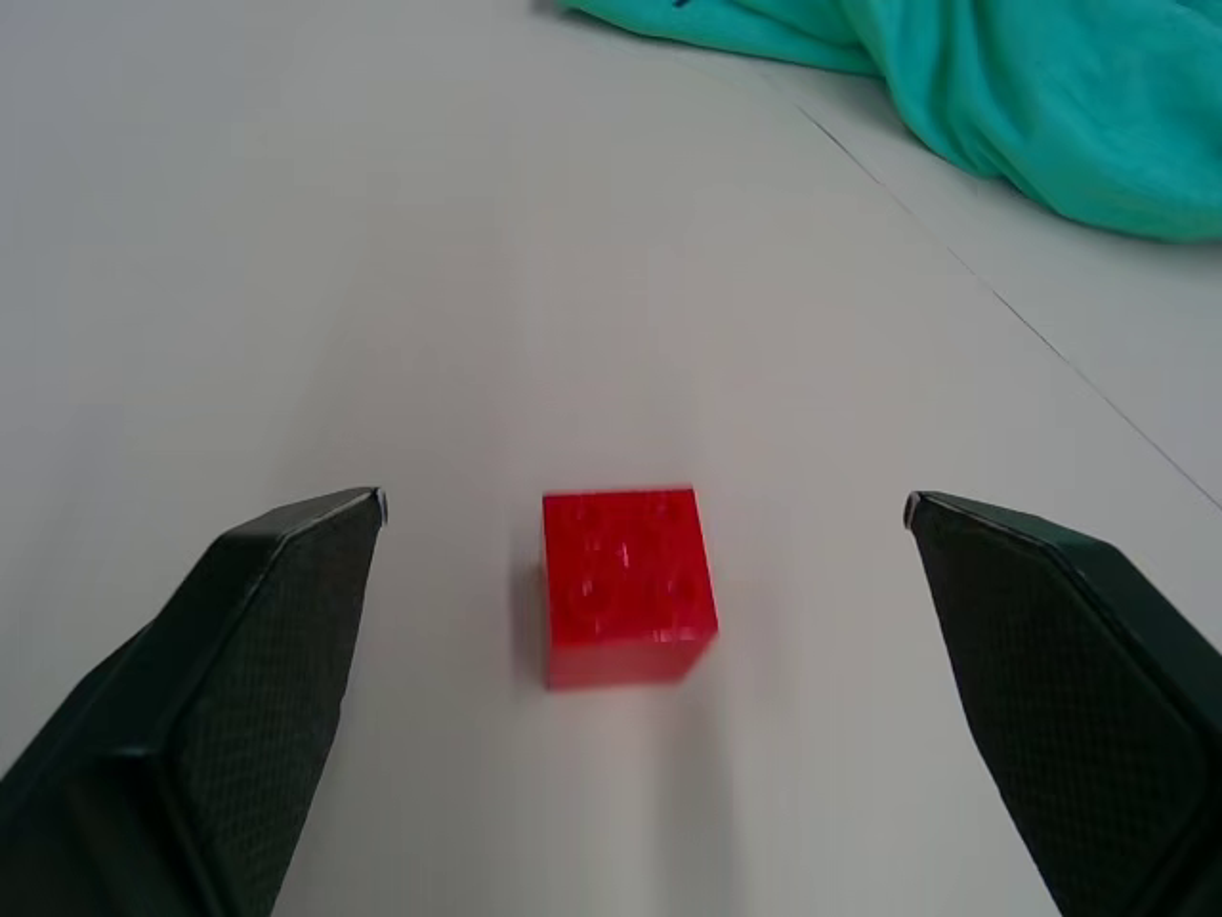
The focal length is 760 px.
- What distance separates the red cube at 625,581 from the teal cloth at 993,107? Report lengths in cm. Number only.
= 25.6
